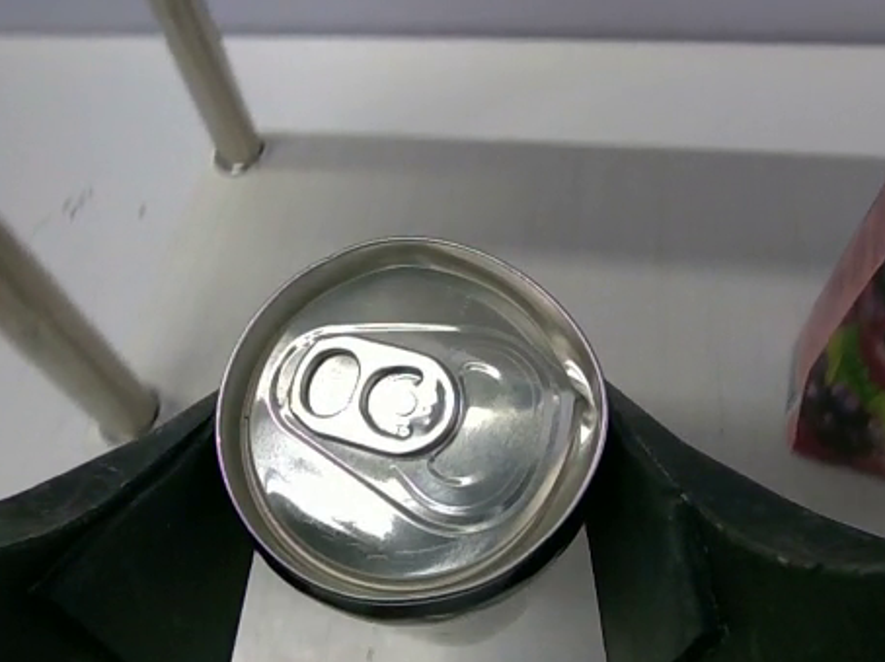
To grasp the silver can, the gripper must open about 5.4 cm.
